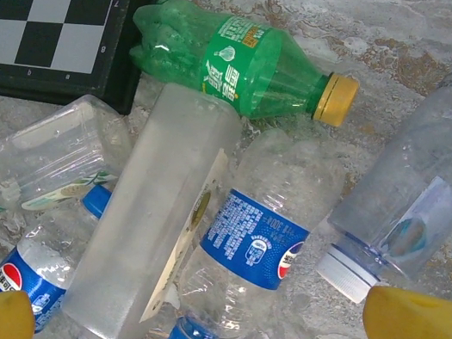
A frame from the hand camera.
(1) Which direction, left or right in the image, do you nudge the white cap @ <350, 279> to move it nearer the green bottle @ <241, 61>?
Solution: left
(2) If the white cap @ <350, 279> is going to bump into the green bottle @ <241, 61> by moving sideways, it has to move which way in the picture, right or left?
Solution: left
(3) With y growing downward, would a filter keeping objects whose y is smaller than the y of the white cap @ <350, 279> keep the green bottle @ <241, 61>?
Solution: yes
